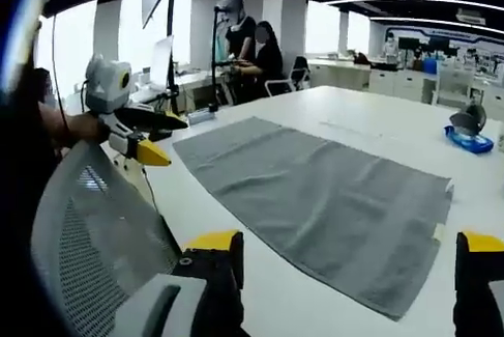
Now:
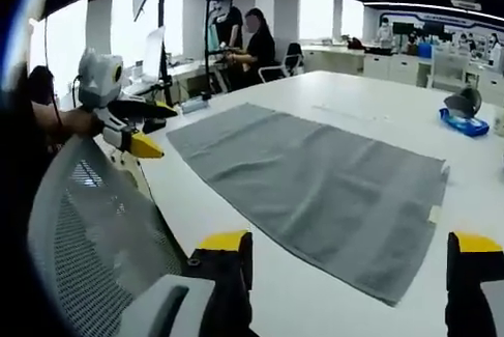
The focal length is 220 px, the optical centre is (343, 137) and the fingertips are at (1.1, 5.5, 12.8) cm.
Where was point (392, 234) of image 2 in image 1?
[396, 252]
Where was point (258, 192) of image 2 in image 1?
[264, 207]
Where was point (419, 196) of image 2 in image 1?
[424, 214]
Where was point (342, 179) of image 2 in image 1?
[348, 197]
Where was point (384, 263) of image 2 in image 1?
[388, 280]
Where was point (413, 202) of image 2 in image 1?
[418, 220]
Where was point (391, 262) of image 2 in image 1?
[395, 279]
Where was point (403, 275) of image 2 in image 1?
[406, 292]
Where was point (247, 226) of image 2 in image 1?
[252, 238]
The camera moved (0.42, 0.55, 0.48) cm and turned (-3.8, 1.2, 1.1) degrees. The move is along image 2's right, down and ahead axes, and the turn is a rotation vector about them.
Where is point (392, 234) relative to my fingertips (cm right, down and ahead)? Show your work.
Match in image 1: (396, 252)
Lens distortion: too large to triangulate
Depth by eye ≈ 27.3 cm
Right of the camera ≈ 6.7 cm
Down from the camera ≈ 13.3 cm
From the fingertips = (right, down, depth) - fingertips = (6.7, 13.3, 27.3) - (1.1, 5.5, 12.8) = (5.6, 7.8, 14.5) cm
If I closed now, would that point be between the fingertips? no
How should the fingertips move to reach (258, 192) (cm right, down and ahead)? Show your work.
Match in image 1: (264, 207)
Lens distortion: small
Without the rotation = (264, 207) rotated by (3.8, -1.2, -1.1) degrees = (262, 193)
Disparity in x = 262 - 258 = 4 px, too small to triangulate
Depth by eye ≈ 33.8 cm
Right of the camera ≈ -14.2 cm
Down from the camera ≈ 9.2 cm
From the fingertips = (right, down, depth) - fingertips = (-14.2, 9.2, 33.8) - (1.1, 5.5, 12.8) = (-15.3, 3.7, 21.0) cm
If I closed now, would that point be between the fingertips? no
